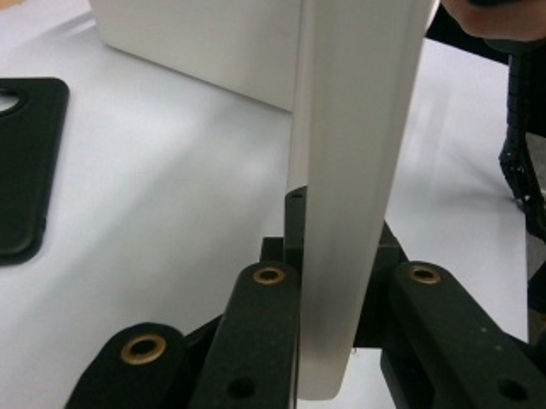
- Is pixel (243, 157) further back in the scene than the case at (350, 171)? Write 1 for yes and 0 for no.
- 1
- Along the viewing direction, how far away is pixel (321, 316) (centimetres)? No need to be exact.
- 8 centimetres
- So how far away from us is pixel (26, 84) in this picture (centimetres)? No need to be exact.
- 29 centimetres
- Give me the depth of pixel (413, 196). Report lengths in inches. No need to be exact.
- 11 inches
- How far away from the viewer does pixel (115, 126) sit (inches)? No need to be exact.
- 11 inches
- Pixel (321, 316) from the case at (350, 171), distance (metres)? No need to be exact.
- 0.04 metres
